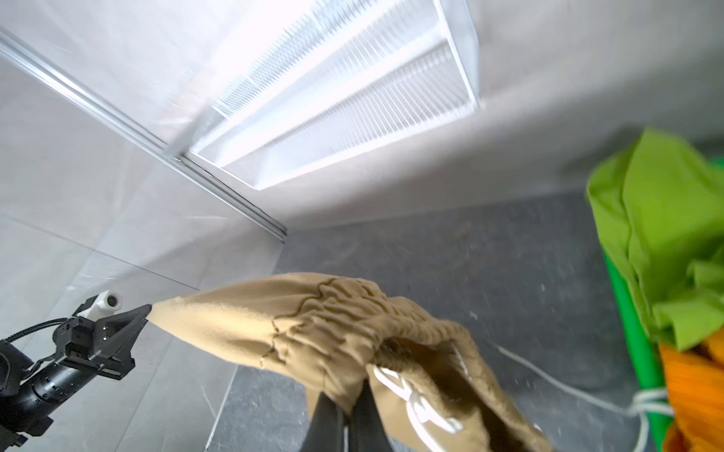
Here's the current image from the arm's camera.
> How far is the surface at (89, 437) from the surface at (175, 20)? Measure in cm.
82.0 cm
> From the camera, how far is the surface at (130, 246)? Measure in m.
0.641 m
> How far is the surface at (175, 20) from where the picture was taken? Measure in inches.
15.1 in
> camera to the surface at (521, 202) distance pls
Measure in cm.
47.1 cm
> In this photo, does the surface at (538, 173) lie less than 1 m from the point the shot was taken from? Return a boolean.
true
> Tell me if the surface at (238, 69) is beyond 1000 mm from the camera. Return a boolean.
false
